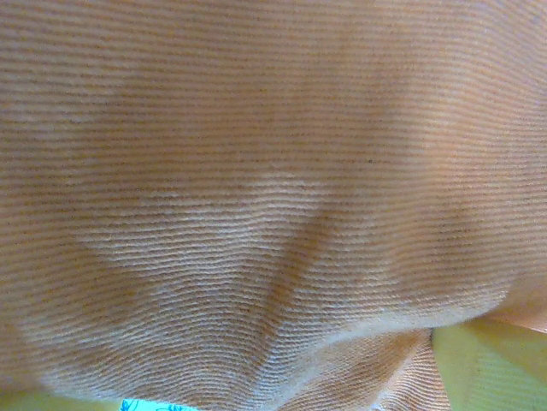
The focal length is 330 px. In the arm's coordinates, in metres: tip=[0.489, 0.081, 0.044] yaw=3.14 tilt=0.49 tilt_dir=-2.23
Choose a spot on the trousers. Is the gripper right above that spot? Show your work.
Trousers: pixel (273, 189)
Where the gripper would land: (282, 328)
Gap right in the picture ~ -0.010 m
Gap up in the picture ~ 0.039 m
Picture right, in the arm's axes = (cos(yaw), sin(yaw)) = (cos(3.14), sin(3.14)) = (-1.000, 0.002)
Picture up, in the arm's axes = (-sin(yaw), cos(yaw)) = (-0.002, -1.000)
Move = gap right * picture right + gap up * picture up = -0.010 * (-1.000, 0.002) + 0.039 * (-0.002, -1.000) = (0.010, -0.039) m
Goal = tip + move = (0.489, 0.081) + (0.010, -0.039) = (0.499, 0.042) m
Length of the move = sqrt(0.010**2 + (-0.039)**2) = 0.040 m
Lined up (within 0.02 m)? 0.040 >= 0.02, so no
